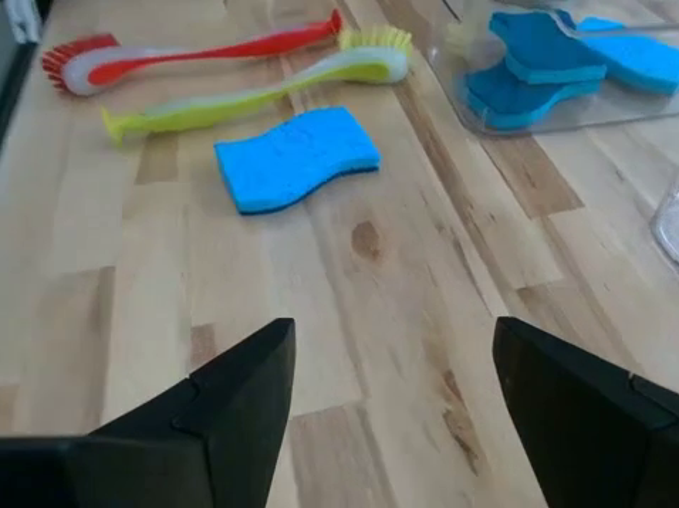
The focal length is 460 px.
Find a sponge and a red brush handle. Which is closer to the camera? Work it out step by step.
Sponge: pixel (279, 163), depth ~ 31.7 cm
Red brush handle: pixel (279, 43), depth ~ 41.9 cm
Depths: 31.7 < 41.9
Closer: sponge
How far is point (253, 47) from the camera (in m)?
0.413
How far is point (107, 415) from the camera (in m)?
0.227
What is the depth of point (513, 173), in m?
0.332
